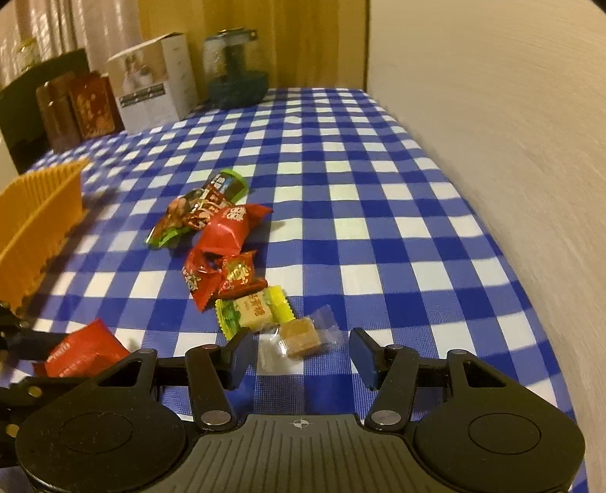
Along the camera's viewing axis, the spot at pixel (168, 243) is twenty-four centimetres out.
In the real scene, the spot at pixel (330, 132) and the spot at pixel (170, 34) are separated by forty centimetres, point to point.
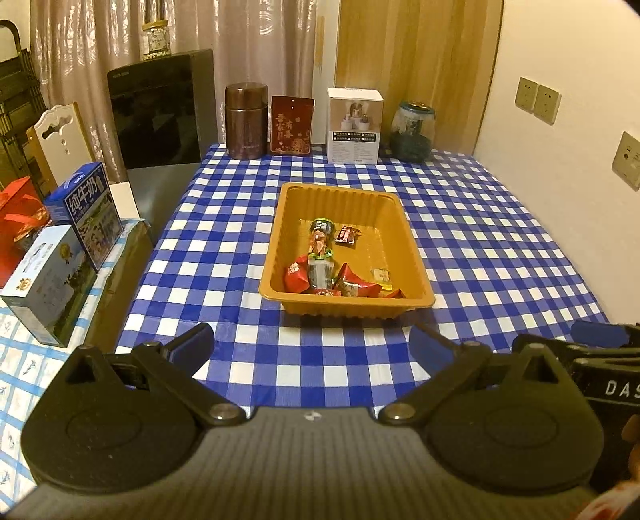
Along the camera's viewing axis, the spot at pixel (238, 346) is thirty-five centimetres out.
In the real scene, the spot at pixel (486, 383) and the spot at pixel (239, 317) are separated by thirty-five centimetres, point to point.
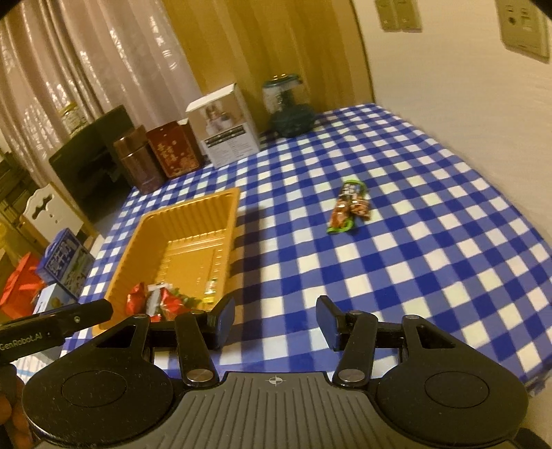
Along the camera's viewing axis, the spot at pixel (76, 217) is one hundred twenty-nine centimetres out.
In the real scene, the spot at pixel (76, 217) and the spot at pixel (349, 40) are separated by one hundred seventy-three centimetres, point to point.
